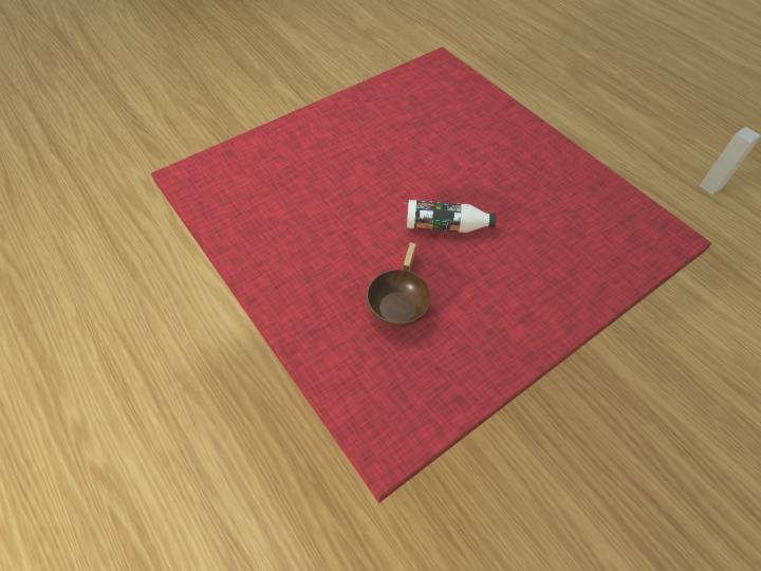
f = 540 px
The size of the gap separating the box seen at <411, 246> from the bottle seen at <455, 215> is 5 cm.
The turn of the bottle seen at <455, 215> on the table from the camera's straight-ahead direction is 86 deg.
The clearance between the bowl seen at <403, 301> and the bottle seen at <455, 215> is 13 cm.
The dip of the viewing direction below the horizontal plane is 56 deg.
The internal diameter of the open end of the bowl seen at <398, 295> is 11 cm.
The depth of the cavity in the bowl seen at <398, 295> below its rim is 4 cm.
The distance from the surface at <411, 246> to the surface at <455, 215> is 11 cm.
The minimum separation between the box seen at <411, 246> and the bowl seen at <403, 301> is 2 cm.
